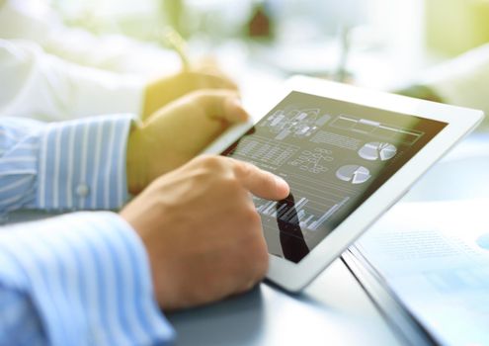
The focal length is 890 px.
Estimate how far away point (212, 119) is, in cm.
91.8
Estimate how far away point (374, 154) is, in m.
0.725
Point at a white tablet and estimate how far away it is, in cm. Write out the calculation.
Position in the image: (337, 164)
Opposite edges: (262, 217), (436, 103)
Size in pixels = sqrt((436 - 262)^2 + (217 - 103)^2) = 208 px
Actual size: about 17.0 cm
Distance from the camera = focal length * actual size / size in pixels = 890 * 17.0 / 208 = 72.7 cm
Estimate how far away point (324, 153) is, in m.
0.751
